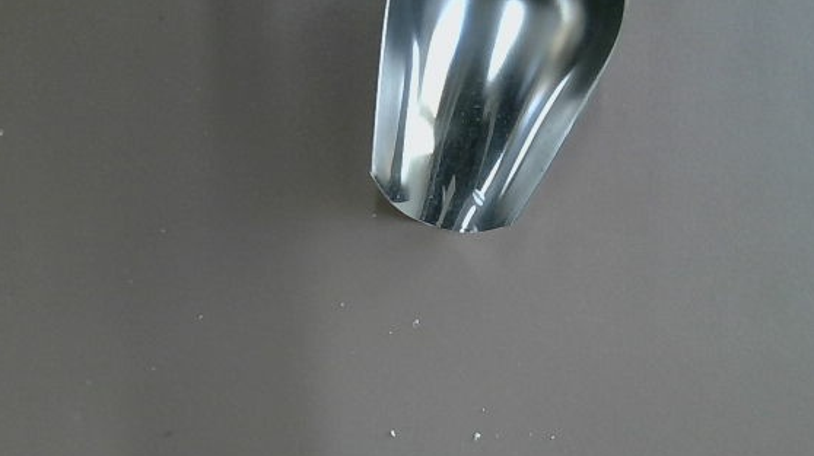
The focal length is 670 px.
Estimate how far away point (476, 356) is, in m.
0.325
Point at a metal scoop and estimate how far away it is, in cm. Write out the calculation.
Position in the image: (502, 22)
Edges: (381, 60), (594, 87)
Size in pixels = √((594 − 381)² + (87 − 60)²) = 215 px
True size ≈ 9.3 cm
Distance = focal length × true size ÷ size in pixels = 670 × 9.3 ÷ 215 = 29.0 cm
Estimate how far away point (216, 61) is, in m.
0.310
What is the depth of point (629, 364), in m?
0.328
